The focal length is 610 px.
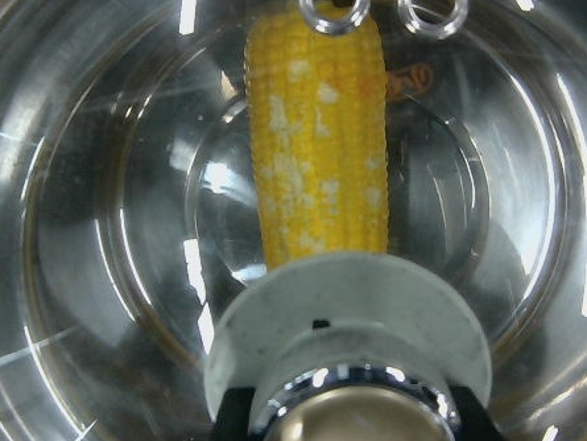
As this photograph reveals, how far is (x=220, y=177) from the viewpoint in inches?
10.88

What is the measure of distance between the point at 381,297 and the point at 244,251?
5.84 inches

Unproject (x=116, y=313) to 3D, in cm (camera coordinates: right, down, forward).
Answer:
(-7.2, 3.8, 25.4)

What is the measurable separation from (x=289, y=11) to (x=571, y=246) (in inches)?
5.93

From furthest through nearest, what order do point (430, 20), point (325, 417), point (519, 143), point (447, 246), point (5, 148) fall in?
point (447, 246), point (519, 143), point (430, 20), point (5, 148), point (325, 417)

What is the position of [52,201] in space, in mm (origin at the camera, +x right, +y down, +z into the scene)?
(-78, -6, 200)

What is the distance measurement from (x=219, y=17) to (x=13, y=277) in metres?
0.107

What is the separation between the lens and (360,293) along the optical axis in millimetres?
146

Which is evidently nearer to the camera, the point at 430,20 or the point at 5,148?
the point at 5,148

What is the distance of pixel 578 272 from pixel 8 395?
0.710ft

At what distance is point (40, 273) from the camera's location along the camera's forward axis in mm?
203

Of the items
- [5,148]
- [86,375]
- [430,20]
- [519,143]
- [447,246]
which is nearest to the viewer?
[5,148]

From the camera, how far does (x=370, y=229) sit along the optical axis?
0.223m

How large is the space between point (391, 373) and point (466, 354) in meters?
0.031

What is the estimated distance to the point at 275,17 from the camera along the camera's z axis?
7.93 inches

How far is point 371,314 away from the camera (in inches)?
5.75

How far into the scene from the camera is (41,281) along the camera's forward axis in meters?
0.205

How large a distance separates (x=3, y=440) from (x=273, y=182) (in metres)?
0.122

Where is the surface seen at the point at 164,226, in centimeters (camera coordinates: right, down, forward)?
(-5.8, 0.3, 27.7)

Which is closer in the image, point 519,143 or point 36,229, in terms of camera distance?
point 36,229

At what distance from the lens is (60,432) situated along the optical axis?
21.1 cm

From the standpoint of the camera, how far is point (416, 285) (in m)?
0.147

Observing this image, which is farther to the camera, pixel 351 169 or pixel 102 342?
pixel 102 342
